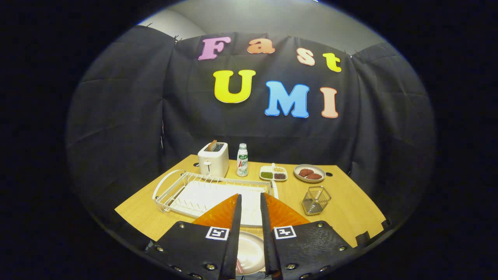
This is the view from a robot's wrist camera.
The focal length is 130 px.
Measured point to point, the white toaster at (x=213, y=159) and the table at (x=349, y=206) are 26.0 inches apart.
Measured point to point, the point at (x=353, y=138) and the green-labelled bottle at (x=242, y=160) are 39.7 inches apart.
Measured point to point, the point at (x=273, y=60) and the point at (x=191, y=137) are 39.3 inches apart.
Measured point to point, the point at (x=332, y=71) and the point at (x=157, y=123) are 64.6 inches apart.
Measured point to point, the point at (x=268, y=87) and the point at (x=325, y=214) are 38.1 inches apart.
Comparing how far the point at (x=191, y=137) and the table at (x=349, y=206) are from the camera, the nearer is the table at (x=349, y=206).
